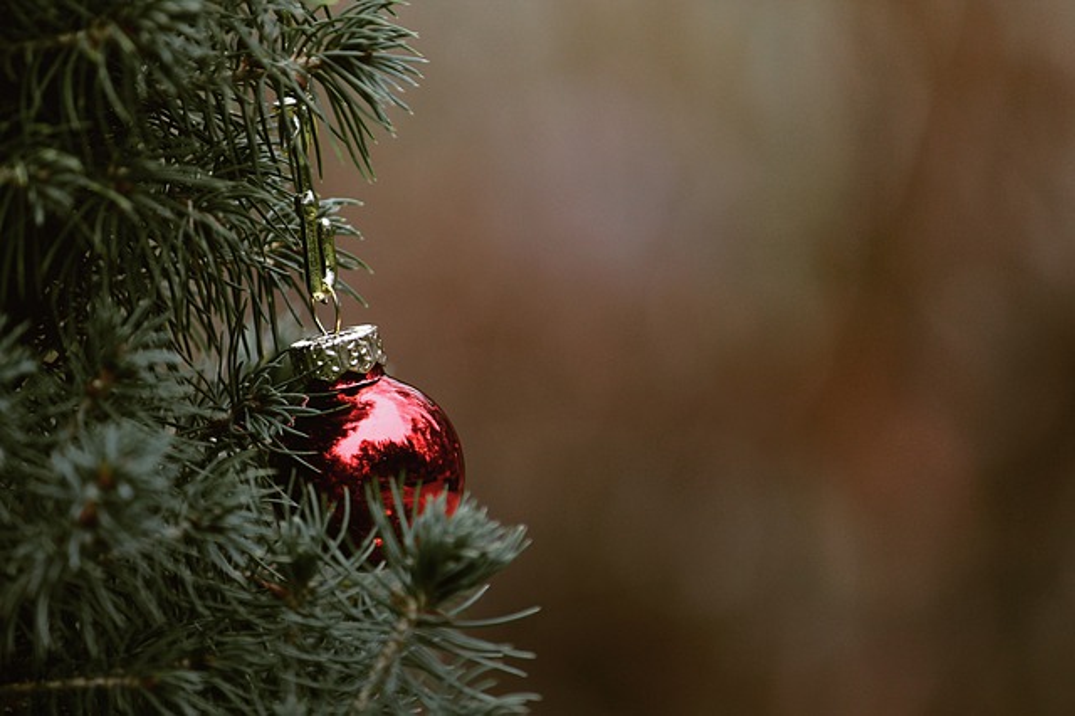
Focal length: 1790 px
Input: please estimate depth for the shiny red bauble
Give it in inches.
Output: 14.9 in
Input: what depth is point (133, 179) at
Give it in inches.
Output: 13.1 in
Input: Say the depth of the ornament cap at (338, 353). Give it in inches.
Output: 15.1 in
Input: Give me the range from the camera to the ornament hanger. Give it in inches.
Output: 14.9 in
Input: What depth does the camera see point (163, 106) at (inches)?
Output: 13.8 in
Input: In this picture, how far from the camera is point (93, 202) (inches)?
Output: 12.8 in
